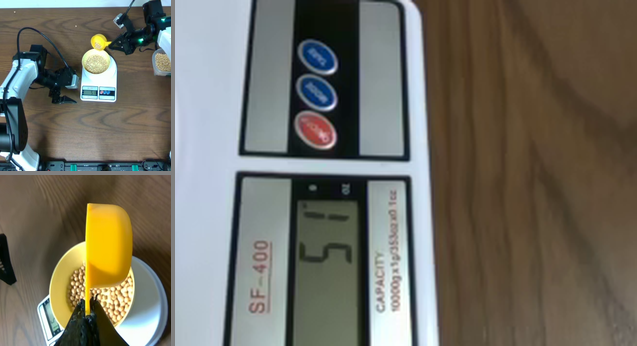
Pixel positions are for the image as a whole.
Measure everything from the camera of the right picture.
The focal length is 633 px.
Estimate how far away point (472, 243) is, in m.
0.22
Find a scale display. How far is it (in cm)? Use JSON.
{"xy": [325, 275], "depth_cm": 19.3}
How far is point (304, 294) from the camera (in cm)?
19.0
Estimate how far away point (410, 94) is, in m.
0.23
